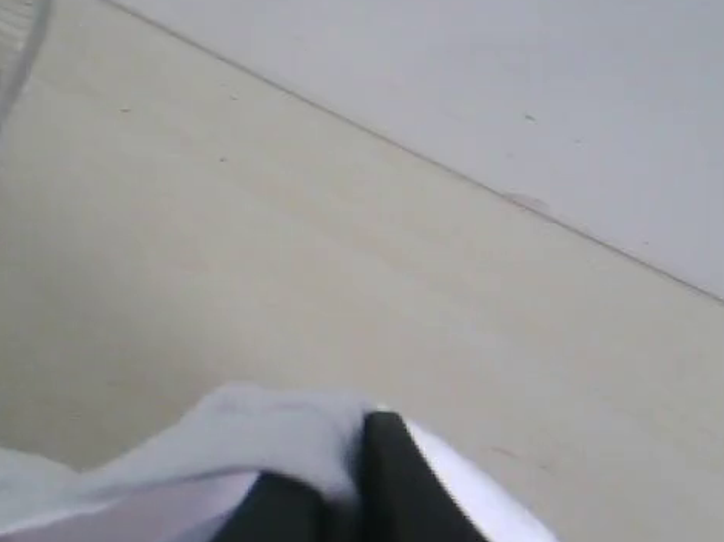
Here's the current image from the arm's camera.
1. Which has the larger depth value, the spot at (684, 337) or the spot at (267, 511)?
The spot at (684, 337).
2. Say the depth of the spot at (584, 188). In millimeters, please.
334 millimetres.
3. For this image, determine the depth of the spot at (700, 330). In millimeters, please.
340 millimetres.
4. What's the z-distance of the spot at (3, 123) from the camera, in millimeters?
400 millimetres.
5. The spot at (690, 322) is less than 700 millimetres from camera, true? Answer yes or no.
Yes.
